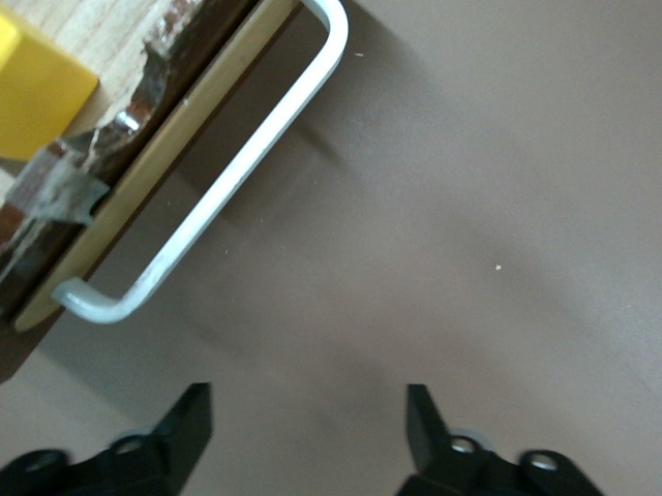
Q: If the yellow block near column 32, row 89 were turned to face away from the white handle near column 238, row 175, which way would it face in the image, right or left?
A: Left
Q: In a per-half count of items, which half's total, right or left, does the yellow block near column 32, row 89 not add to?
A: Right
